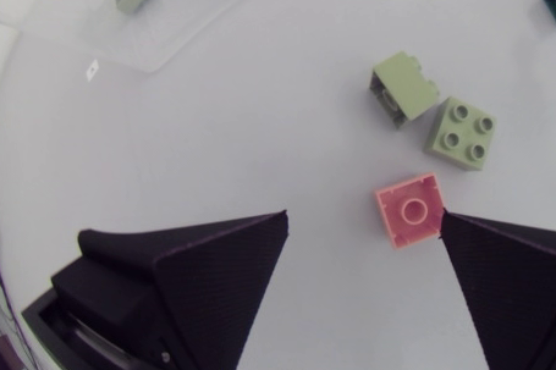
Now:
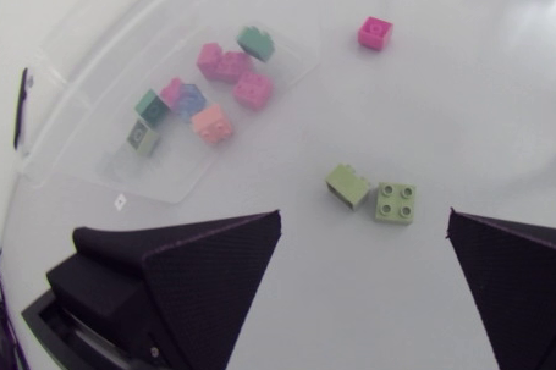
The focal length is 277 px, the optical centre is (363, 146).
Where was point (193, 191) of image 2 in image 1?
[178, 59]
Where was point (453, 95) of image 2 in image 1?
[551, 24]
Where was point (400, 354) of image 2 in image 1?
[403, 339]
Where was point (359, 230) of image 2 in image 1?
[401, 158]
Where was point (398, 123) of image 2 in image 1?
[484, 30]
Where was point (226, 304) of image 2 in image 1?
on the gripper
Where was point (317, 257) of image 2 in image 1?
[329, 184]
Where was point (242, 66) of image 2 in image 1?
out of view
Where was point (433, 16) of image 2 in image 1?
out of view
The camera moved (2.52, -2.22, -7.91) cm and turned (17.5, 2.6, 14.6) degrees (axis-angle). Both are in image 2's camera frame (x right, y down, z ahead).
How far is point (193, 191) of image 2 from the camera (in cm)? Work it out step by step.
In image 1: (178, 59)
Lens distortion: too large to triangulate
Depth ≈ 23.6 cm
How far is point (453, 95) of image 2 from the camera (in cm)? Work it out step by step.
In image 1: (551, 24)
Lens distortion: too large to triangulate
Depth ≈ 29.0 cm
